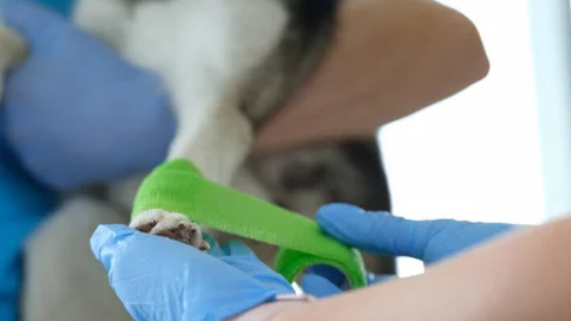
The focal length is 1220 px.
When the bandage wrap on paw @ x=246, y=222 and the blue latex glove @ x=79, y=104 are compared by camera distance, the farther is the blue latex glove.
